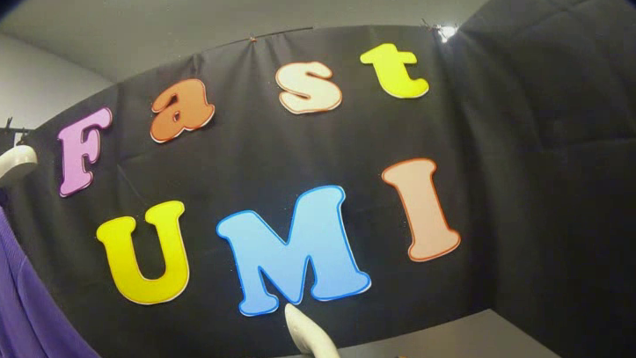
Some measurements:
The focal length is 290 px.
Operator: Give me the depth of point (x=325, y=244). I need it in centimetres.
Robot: 66.1 centimetres
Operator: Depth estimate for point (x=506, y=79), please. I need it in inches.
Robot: 25.8 inches
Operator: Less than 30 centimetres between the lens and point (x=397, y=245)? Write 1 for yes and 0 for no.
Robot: 0
